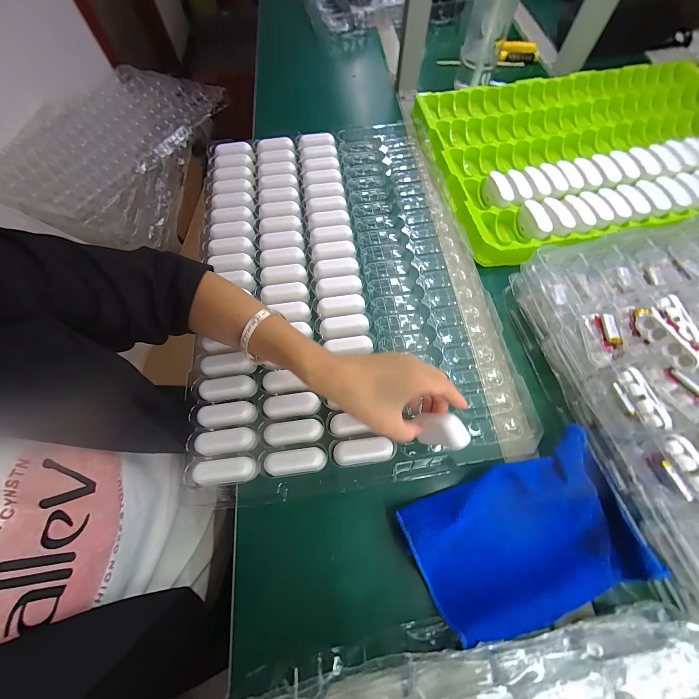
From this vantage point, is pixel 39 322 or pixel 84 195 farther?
pixel 84 195

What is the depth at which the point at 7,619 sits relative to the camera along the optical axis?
0.161m

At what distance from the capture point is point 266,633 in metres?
0.278

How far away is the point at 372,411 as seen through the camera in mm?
256

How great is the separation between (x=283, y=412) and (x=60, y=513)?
18.6 cm

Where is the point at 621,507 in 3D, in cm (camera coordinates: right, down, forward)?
(26.5, 15.5, 28.8)

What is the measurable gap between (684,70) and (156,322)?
104.1 centimetres

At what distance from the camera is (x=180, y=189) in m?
0.917

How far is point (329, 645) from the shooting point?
0.268 m

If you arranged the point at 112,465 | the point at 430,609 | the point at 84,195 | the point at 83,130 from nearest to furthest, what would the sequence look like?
the point at 112,465, the point at 430,609, the point at 84,195, the point at 83,130

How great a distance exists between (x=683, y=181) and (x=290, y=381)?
65.7 centimetres

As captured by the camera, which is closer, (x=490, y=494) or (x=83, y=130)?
(x=490, y=494)

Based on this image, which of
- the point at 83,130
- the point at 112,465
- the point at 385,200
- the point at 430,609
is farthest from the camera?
the point at 83,130

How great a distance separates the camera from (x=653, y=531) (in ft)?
0.950

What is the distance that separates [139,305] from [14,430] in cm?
12.9

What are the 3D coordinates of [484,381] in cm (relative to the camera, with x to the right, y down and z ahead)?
(16.7, 3.9, 36.6)

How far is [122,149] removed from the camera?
0.748 meters

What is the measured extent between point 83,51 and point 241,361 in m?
1.686

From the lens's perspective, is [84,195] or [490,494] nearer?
[490,494]

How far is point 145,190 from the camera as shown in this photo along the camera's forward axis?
802mm

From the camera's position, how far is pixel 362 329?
1.228ft

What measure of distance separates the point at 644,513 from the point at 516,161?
57.3cm

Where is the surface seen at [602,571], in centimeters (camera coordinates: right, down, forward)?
(23.4, 20.6, 27.3)
